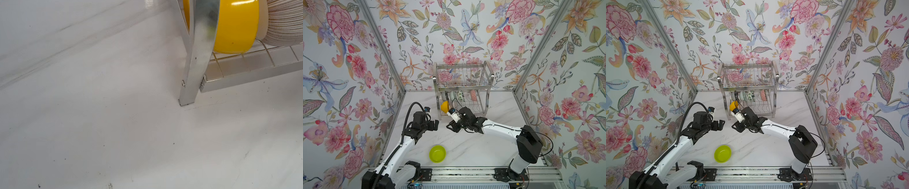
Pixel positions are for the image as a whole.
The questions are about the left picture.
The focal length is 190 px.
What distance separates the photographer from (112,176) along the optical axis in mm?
239

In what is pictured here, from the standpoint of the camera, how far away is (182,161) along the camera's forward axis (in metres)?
0.24

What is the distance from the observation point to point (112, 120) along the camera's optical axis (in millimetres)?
264

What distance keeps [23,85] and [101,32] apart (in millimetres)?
119

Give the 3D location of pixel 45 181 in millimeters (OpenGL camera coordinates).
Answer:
(-114, -90, -244)

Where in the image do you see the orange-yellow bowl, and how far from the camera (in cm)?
[234,0], 17.2 cm

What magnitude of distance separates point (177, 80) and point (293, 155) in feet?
0.61

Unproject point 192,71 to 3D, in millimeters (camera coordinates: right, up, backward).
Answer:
(40, 21, -182)

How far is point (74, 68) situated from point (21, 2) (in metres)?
0.14

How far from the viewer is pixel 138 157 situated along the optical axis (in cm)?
24.5

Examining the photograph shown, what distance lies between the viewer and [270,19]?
19.8 cm

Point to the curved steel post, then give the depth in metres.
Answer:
[202, 4], 0.127 metres

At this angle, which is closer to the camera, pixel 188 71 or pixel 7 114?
pixel 188 71

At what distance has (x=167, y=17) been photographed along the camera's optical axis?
0.32 m

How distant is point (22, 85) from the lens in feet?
0.95

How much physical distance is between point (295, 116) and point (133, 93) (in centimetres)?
23.4

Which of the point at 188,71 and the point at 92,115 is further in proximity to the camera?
the point at 92,115

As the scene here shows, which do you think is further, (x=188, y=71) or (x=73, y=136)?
(x=73, y=136)

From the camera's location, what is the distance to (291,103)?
254mm
